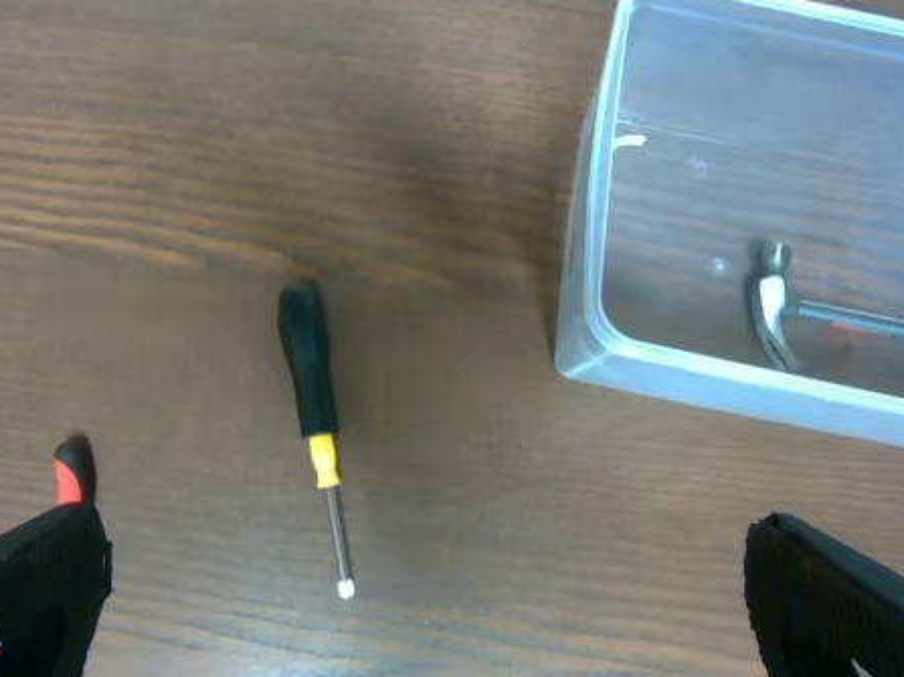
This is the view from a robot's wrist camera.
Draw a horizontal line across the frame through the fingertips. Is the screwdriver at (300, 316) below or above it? Above.
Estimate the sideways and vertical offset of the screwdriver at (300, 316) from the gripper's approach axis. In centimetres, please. Left 6.3 cm, down 7.2 cm.
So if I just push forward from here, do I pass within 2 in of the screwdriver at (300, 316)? No.
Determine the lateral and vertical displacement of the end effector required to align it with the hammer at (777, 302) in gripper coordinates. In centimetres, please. Right 18.7 cm, down 7.6 cm.
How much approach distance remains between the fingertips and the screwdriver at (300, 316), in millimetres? 221 mm.
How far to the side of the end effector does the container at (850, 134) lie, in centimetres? Right 24.6 cm.
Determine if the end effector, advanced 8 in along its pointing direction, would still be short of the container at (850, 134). Yes.
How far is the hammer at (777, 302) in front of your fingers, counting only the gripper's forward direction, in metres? 0.246 m.
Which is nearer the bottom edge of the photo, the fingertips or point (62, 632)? Point (62, 632).
